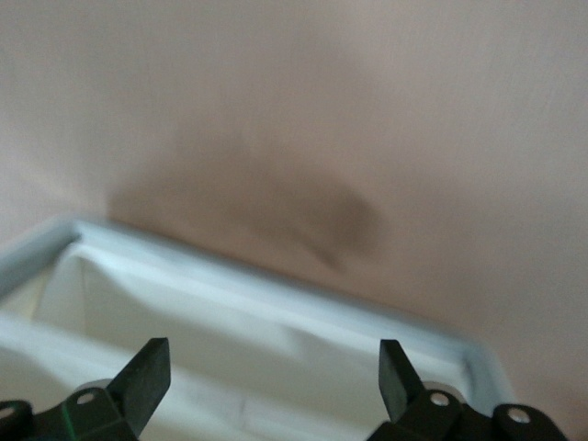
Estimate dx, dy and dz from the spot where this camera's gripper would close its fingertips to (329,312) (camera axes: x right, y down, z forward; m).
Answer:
(0.030, -0.008, 0.056)

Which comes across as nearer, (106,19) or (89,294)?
(106,19)

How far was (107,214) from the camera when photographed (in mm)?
237

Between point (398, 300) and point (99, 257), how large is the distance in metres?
0.192

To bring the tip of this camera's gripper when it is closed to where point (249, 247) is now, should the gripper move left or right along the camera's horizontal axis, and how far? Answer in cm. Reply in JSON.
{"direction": "left", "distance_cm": 2.0}

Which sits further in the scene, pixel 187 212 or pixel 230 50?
pixel 187 212

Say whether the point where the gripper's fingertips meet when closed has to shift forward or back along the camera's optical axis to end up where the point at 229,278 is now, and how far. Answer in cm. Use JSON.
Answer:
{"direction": "forward", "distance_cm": 6.0}

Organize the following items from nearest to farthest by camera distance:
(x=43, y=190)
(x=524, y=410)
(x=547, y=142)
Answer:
1. (x=524, y=410)
2. (x=547, y=142)
3. (x=43, y=190)

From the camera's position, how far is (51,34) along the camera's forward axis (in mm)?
190

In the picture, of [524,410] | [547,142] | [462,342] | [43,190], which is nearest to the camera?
[524,410]

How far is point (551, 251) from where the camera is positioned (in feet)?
0.625

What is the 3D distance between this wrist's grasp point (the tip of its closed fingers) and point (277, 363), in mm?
79

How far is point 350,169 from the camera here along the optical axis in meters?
0.192

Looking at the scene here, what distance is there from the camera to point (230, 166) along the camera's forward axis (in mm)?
205

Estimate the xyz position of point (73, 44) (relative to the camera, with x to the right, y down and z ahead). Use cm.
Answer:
(-12.0, -9.7, 19.0)

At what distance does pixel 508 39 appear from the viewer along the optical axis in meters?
0.152

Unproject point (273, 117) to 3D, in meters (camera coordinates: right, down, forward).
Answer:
(-0.012, -0.057, 0.187)

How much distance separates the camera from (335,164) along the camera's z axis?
193mm

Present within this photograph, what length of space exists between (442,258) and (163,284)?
0.172m

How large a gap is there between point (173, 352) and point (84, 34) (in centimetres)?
20.4

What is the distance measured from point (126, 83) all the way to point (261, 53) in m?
0.079

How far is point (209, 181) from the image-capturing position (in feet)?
0.694

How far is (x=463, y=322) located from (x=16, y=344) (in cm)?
24.2

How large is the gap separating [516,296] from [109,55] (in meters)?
0.265

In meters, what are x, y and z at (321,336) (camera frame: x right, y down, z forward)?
(0.015, 0.069, 0.220)

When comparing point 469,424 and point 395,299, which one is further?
point 395,299

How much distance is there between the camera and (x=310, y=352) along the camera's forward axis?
0.227 m
